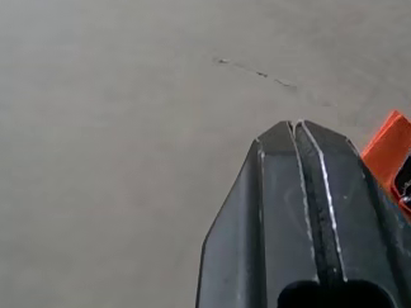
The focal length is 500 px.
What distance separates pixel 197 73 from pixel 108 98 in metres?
0.022

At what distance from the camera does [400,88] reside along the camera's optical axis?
5.07 inches

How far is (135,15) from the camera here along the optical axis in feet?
0.413

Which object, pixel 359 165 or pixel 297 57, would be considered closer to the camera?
pixel 359 165

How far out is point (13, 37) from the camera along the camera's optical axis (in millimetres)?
115

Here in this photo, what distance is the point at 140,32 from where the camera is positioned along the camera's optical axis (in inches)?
4.85

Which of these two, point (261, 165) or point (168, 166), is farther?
point (168, 166)

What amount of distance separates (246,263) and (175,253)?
0.035 meters

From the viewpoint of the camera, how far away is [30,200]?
95mm

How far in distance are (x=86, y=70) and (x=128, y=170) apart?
0.027m

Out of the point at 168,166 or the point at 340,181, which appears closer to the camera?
the point at 340,181

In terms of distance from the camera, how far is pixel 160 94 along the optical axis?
114mm

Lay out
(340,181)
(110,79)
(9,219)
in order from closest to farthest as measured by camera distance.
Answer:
(340,181)
(9,219)
(110,79)

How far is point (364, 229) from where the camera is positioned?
0.064 meters

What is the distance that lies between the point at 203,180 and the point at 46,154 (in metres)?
0.031

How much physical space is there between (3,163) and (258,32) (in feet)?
0.231

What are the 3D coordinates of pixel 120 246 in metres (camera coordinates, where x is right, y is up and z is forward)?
(-0.015, -0.017, 0.094)

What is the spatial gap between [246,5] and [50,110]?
6.2 centimetres

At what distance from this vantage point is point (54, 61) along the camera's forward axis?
0.373 feet

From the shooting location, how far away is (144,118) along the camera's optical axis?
110 millimetres

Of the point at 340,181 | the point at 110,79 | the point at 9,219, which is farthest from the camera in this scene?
the point at 110,79

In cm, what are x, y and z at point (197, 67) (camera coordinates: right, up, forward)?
(-0.2, 2.1, 12.0)

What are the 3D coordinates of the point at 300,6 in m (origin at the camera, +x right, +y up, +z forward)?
(0.027, 0.043, 0.140)
